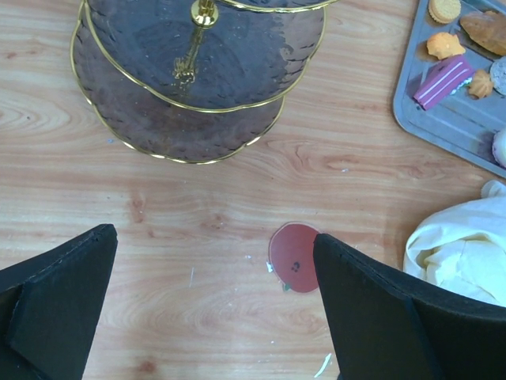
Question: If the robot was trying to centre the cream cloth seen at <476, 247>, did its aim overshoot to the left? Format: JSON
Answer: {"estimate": "yes"}

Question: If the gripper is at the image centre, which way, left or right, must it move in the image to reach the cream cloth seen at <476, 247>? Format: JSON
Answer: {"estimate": "right"}

